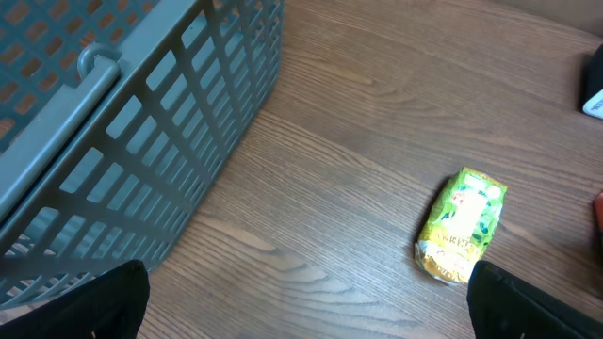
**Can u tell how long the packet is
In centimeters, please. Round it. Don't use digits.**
fourteen centimetres

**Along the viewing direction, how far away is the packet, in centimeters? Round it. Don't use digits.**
thirty-five centimetres

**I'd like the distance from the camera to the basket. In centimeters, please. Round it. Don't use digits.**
eighteen centimetres

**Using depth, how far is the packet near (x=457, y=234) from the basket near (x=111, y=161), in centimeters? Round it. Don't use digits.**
thirty-four centimetres

